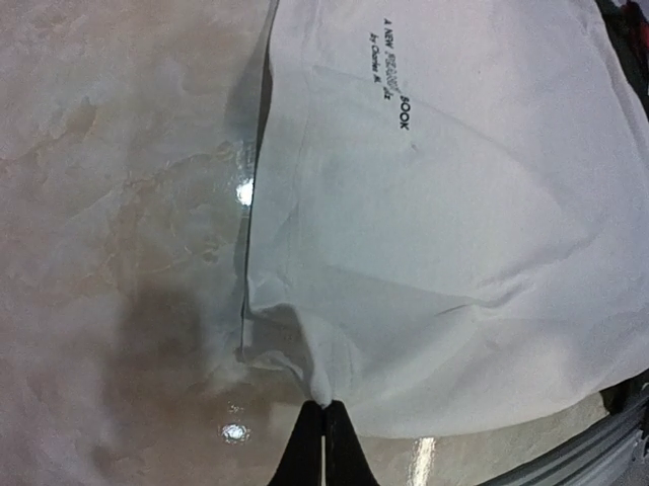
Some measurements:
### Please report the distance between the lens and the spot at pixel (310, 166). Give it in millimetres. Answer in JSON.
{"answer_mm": 171}

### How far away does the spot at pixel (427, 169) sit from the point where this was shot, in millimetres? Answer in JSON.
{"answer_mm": 191}

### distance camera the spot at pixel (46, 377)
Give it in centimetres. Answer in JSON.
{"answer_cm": 12.5}

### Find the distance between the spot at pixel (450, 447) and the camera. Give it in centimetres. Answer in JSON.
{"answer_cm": 19.3}

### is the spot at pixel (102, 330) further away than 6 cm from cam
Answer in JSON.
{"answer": true}

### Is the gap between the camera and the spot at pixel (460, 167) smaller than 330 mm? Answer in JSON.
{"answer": true}

